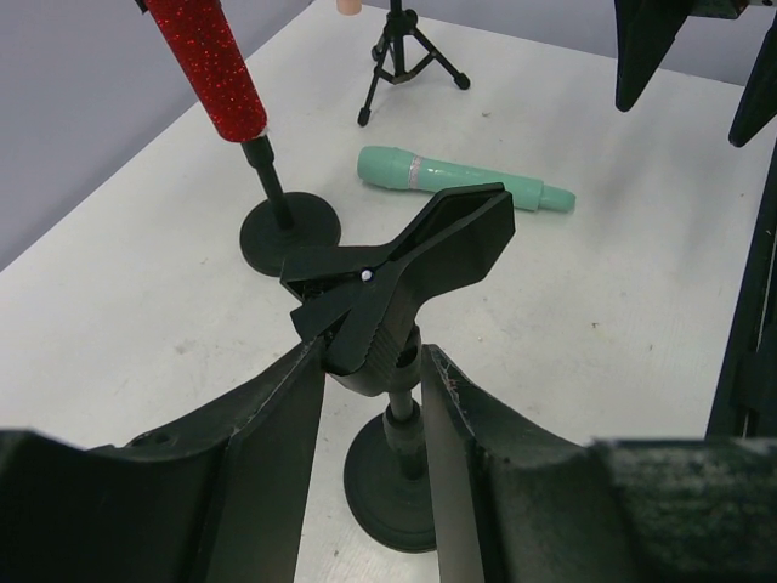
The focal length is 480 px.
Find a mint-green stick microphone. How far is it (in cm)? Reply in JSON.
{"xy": [395, 169], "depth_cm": 51.4}
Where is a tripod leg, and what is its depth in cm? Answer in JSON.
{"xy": [463, 81], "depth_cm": 62.6}
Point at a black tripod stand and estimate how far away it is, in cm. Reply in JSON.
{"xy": [401, 21], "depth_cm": 56.4}
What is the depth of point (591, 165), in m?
0.542
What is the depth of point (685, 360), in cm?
41.1
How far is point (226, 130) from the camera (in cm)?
34.2
